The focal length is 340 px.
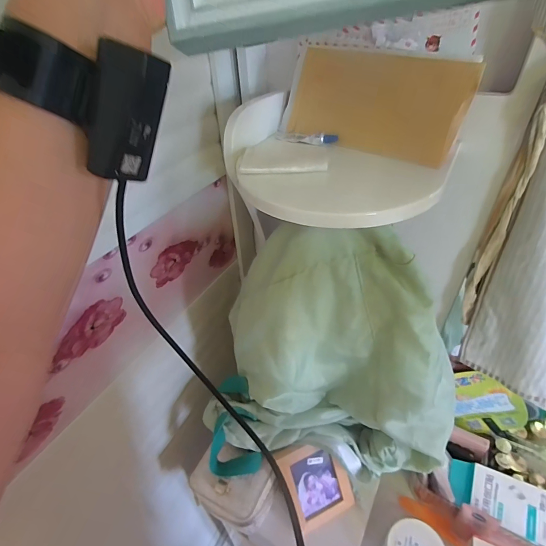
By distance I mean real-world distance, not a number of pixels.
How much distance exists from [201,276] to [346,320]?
11.02 inches

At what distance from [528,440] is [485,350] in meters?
0.328

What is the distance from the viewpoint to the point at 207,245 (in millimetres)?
597

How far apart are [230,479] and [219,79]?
0.654 meters

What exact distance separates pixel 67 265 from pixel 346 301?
0.322 meters

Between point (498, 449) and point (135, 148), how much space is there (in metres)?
0.836

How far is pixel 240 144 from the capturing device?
0.423 meters

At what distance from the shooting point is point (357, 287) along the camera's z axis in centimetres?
42.9

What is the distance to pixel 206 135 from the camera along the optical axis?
0.517m

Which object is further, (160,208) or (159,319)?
(159,319)

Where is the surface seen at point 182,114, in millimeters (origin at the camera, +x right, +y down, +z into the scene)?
(-119, -209, 443)

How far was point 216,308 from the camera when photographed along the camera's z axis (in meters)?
0.688

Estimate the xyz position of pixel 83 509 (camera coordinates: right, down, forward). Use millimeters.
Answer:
(-303, 378, 537)

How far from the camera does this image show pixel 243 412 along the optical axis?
1.906ft

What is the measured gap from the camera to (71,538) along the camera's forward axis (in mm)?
522

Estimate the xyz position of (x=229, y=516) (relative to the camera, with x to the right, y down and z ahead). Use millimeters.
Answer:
(-75, 415, 572)

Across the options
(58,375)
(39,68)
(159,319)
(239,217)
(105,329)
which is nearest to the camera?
(39,68)

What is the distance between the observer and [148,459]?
2.077 feet

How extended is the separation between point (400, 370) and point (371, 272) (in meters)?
0.142

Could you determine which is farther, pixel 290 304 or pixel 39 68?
pixel 290 304

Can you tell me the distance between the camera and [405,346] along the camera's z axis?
42.1 centimetres

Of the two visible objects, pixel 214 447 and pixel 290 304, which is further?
pixel 214 447

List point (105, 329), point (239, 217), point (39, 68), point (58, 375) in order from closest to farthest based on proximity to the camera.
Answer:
1. point (39, 68)
2. point (58, 375)
3. point (105, 329)
4. point (239, 217)
